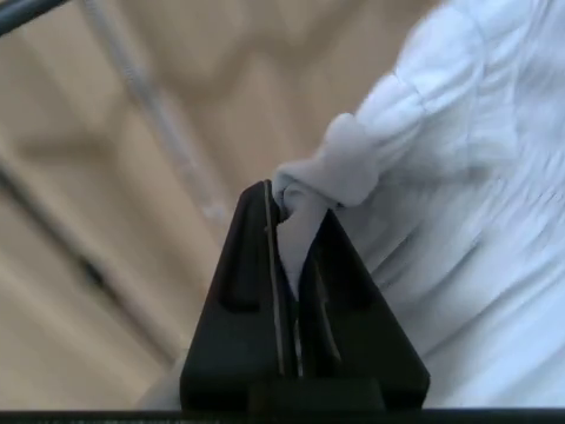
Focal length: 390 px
Prompt: So is the surface at [2, 305] further from the camera than 33 cm, would you say? Answer yes or no.
Response: Yes

Prompt: What depth would a depth sensor at the camera report for the surface at [138, 22]? Reply in plain English.
Response: The surface at [138, 22] is at a depth of 51.8 cm.

Prompt: Range to the surface at [233, 35]? Reply in plain English.
Response: The image puts the surface at [233, 35] at a depth of 56.1 cm.

